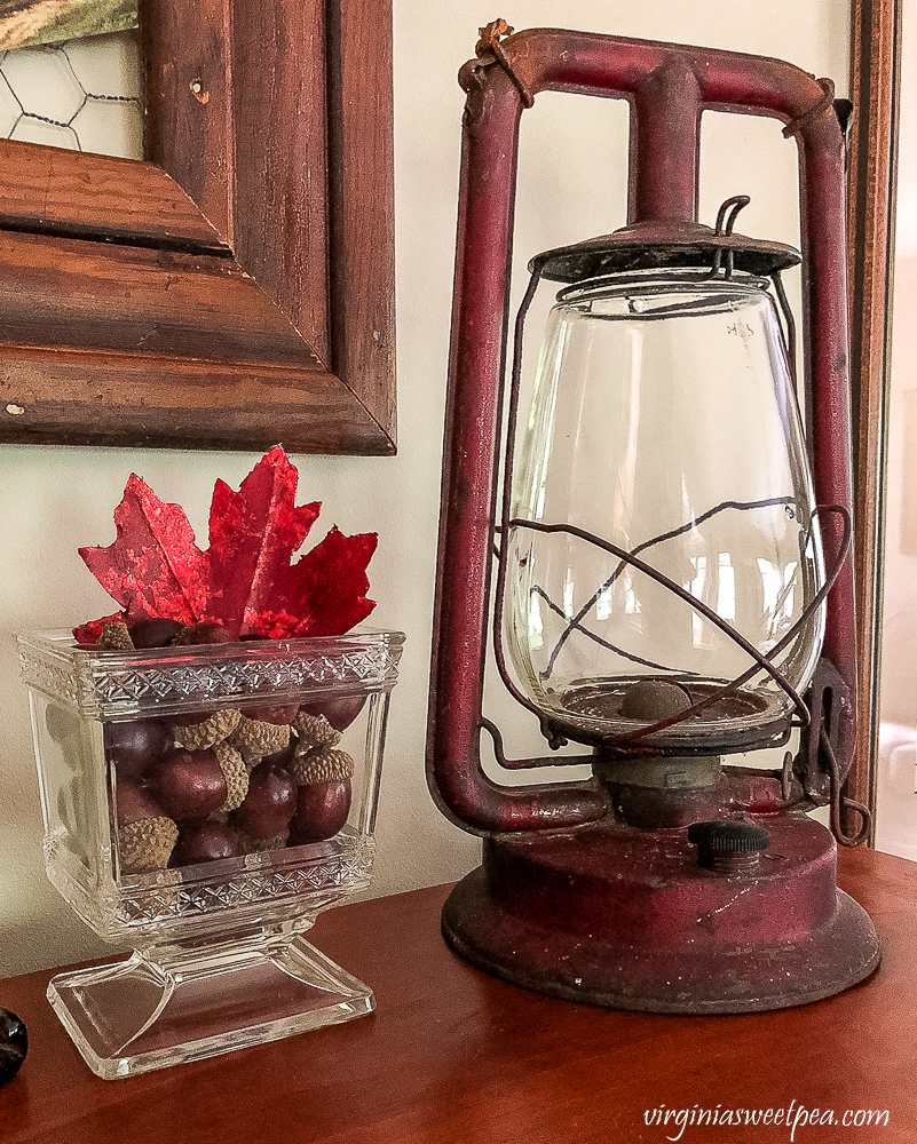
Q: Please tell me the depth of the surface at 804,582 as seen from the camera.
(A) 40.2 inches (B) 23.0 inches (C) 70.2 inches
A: (B)
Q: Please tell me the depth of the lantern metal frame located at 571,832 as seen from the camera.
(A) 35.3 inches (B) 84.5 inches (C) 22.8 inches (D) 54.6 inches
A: (C)
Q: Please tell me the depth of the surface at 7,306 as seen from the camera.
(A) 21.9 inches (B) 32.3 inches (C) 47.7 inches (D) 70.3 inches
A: (A)
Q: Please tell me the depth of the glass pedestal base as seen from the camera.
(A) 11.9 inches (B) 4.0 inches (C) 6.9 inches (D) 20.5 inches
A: (D)
